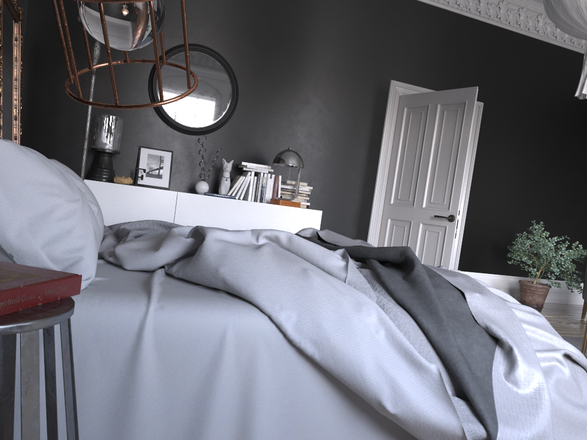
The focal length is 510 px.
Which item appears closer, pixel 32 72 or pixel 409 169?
pixel 32 72

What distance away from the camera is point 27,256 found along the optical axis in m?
1.55

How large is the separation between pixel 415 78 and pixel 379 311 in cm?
502

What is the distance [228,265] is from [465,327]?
906 millimetres

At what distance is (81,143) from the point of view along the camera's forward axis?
16.2ft

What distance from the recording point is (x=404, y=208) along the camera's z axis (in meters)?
5.93

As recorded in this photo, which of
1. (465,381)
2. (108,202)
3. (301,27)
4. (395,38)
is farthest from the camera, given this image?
(395,38)

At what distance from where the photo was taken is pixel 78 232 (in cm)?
165

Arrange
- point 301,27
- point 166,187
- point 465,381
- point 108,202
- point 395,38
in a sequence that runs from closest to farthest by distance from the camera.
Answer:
point 465,381, point 108,202, point 166,187, point 301,27, point 395,38

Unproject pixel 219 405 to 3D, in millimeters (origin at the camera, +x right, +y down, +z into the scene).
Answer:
(-239, 566, 1635)

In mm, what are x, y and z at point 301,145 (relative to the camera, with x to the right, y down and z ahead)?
(94, -956, 5756)

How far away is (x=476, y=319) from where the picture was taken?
1.93 metres

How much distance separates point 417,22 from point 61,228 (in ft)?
18.4

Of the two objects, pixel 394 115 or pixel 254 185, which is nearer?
pixel 254 185

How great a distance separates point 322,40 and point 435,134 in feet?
5.39

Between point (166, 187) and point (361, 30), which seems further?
point (361, 30)

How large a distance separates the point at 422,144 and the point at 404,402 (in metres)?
4.58

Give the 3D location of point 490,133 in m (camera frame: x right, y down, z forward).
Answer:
(2.58, -1.26, 6.66)

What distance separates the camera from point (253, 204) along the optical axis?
4.95 meters

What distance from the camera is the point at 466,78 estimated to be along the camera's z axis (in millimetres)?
6444

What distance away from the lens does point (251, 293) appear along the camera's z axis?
1.72m

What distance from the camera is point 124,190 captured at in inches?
178

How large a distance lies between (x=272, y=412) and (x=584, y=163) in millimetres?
7194
